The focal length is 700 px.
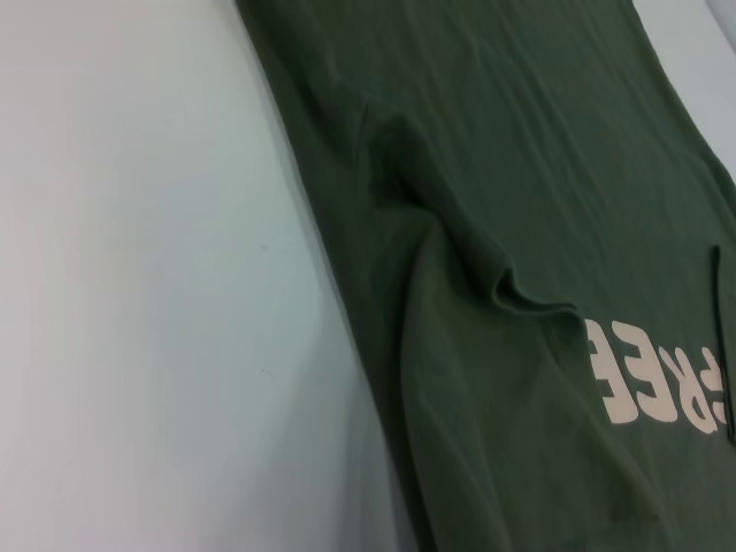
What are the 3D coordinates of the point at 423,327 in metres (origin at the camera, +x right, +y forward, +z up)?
(0.022, 0.241, -0.016)

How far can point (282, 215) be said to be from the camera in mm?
252

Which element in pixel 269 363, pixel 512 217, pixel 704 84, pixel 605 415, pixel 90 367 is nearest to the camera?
pixel 90 367

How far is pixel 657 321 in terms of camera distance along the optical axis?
0.395 m

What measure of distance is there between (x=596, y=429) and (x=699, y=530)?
0.275 ft

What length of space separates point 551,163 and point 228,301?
254mm

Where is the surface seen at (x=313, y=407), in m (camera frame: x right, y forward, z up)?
(-0.015, 0.220, -0.040)

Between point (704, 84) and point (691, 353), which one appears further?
point (704, 84)

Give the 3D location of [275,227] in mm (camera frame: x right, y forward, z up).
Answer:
(-30, 247, 19)

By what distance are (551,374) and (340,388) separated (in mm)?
107

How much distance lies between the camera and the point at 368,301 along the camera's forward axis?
251mm

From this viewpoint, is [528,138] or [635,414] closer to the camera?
[635,414]

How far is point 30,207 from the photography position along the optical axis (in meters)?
0.191

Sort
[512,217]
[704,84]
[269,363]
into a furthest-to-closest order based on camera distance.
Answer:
[704,84]
[512,217]
[269,363]

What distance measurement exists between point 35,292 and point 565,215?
0.288 meters

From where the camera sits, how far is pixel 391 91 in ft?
1.112

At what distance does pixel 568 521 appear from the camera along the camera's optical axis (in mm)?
260

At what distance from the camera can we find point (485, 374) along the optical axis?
0.879 feet

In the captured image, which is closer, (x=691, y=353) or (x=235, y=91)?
(x=235, y=91)

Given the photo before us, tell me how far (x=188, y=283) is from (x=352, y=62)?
16.2 centimetres

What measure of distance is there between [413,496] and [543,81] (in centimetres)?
32.1

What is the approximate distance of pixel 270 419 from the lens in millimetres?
208

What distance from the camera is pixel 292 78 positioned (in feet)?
0.929
